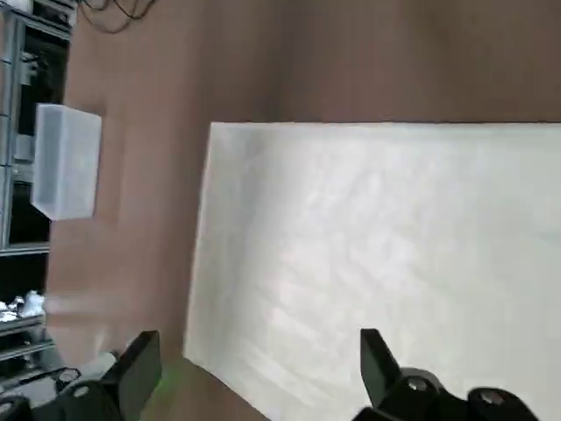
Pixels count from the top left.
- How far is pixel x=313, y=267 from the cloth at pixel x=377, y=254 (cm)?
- It's about 10.2 cm.
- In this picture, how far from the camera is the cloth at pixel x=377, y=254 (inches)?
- Around 16.5 in.
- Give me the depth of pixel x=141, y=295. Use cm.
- It's 80.1 cm away.
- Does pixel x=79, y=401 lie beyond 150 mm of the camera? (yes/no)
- No.
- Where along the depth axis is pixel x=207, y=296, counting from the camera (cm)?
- Close to 64.5 cm.
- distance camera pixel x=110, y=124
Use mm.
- Its depth is about 908 mm.
